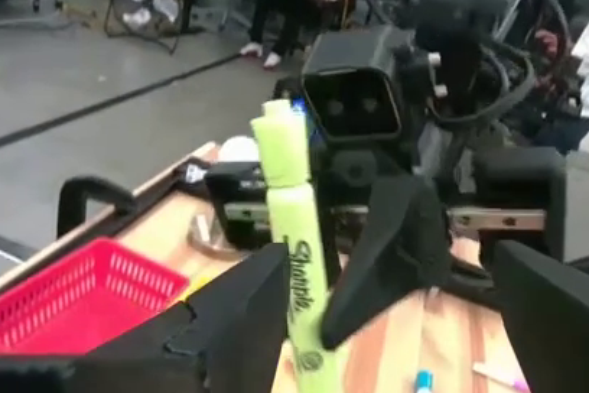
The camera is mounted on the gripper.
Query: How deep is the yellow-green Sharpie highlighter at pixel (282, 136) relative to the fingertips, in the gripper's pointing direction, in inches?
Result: 2.0
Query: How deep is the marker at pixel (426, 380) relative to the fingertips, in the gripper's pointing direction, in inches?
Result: 12.1
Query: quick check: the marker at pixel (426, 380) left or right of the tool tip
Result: right
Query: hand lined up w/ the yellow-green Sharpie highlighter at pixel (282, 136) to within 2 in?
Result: yes
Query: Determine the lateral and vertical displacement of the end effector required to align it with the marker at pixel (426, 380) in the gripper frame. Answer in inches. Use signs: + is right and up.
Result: (2.7, -12.5)
